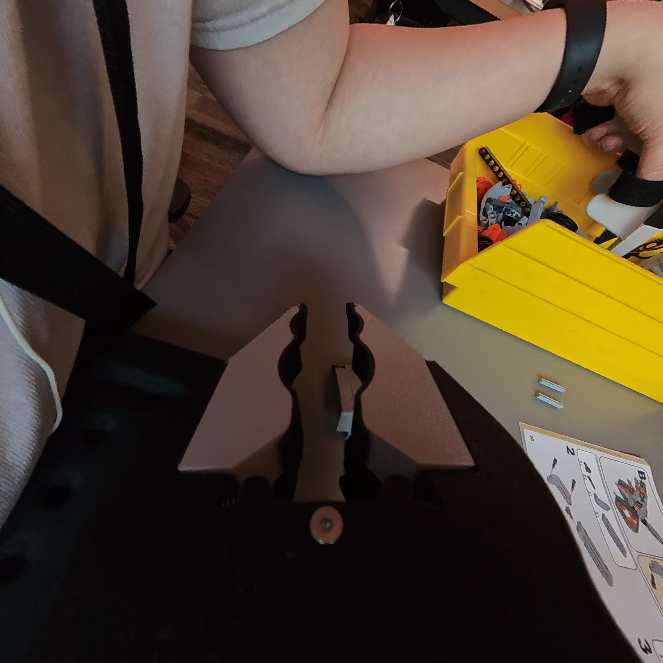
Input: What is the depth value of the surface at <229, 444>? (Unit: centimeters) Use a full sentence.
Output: In camera coordinates, the surface at <229, 444> has a depth of 6.8 cm.
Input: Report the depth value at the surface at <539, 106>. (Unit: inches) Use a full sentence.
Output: In camera coordinates, the surface at <539, 106> has a depth of 8.4 in.
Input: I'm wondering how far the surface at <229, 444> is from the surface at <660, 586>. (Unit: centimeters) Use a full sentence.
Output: The segment joining the surface at <660, 586> and the surface at <229, 444> has a length of 29.0 cm.
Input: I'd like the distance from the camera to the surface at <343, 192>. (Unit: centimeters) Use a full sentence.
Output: Looking through the camera, the surface at <343, 192> is about 28.9 cm away.
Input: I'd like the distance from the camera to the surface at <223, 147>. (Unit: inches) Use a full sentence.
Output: The surface at <223, 147> is at a depth of 54.4 in.
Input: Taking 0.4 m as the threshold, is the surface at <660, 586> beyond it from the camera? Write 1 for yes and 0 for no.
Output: 0
